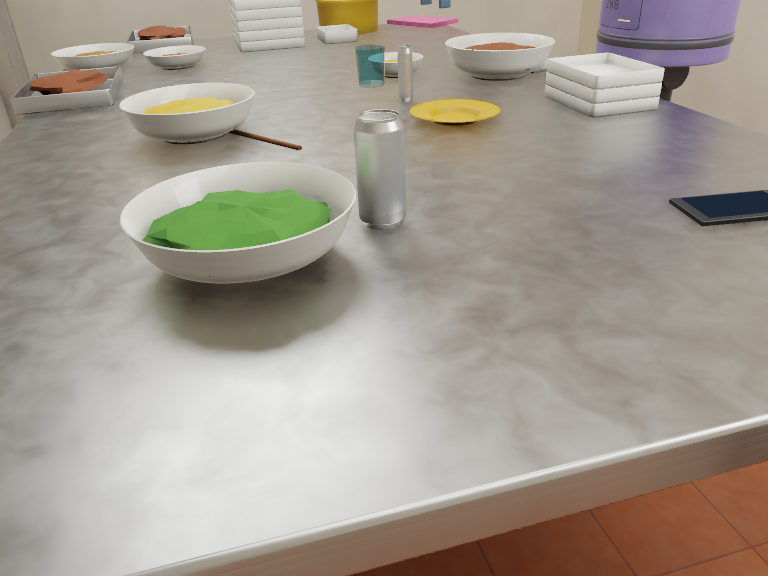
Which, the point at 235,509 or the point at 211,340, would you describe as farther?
the point at 211,340

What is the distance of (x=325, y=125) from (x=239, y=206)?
0.639 m

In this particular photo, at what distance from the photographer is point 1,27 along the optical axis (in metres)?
2.792

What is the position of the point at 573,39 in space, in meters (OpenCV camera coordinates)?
(1.133, -1.486, 3.779)

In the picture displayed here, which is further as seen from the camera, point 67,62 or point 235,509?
point 67,62

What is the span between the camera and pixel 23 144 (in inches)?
54.08

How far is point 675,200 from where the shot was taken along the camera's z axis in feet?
3.112

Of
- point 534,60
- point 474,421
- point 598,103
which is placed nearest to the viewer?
point 474,421

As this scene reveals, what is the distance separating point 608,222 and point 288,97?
1027 mm

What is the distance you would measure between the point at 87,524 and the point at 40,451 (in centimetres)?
10.8

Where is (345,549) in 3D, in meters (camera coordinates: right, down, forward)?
(-0.029, 0.197, 0.477)

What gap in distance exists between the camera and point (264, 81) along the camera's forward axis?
1.845 m

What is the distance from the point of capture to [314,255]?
765 millimetres

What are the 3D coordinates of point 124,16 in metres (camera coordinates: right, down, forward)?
(-1.270, -1.328, 3.092)

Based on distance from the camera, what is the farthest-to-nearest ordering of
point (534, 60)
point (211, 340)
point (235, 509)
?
point (534, 60) → point (211, 340) → point (235, 509)

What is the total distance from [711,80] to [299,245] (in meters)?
3.579

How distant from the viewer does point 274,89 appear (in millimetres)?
1748

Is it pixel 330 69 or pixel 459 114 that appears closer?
pixel 459 114

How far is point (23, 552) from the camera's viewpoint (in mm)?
458

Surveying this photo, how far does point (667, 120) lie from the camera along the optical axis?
1.341 metres

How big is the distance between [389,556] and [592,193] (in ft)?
2.316

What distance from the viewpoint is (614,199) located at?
981 mm

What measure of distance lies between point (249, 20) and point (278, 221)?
172.2cm
